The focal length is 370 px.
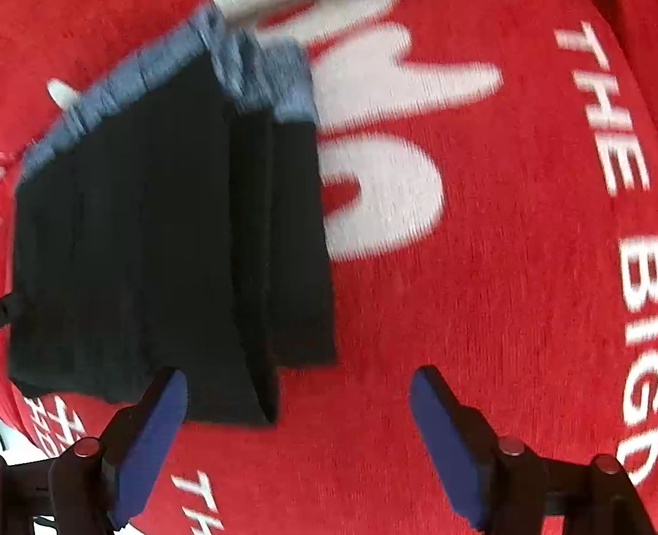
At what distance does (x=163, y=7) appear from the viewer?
18.4 centimetres

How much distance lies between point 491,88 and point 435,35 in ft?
0.15

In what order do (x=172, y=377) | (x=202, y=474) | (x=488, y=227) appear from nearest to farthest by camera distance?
(x=172, y=377) < (x=488, y=227) < (x=202, y=474)

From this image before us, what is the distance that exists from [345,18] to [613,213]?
0.19 metres

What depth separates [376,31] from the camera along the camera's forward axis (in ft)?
0.63

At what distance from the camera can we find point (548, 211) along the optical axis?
158 mm

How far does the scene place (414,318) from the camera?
178mm

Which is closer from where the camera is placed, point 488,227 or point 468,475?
point 468,475

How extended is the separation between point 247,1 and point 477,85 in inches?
5.75

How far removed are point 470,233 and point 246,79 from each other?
0.14 m

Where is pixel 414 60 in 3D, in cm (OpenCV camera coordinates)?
(5.0, -11.6, 18.3)

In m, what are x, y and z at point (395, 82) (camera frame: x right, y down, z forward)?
(0.039, -0.103, 0.188)

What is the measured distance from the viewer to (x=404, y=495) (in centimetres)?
17.4

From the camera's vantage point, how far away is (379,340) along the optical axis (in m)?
0.18

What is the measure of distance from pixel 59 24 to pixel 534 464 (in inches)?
14.26

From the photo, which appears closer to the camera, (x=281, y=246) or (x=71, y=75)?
(x=281, y=246)

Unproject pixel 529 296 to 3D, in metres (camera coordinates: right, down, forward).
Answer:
(0.096, 0.013, 0.159)

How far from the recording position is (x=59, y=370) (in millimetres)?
199

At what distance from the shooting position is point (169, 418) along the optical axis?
0.10 m

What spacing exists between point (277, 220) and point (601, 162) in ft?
0.56

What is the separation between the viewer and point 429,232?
0.585 feet

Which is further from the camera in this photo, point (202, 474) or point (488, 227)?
point (202, 474)

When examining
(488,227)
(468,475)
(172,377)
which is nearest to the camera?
(468,475)
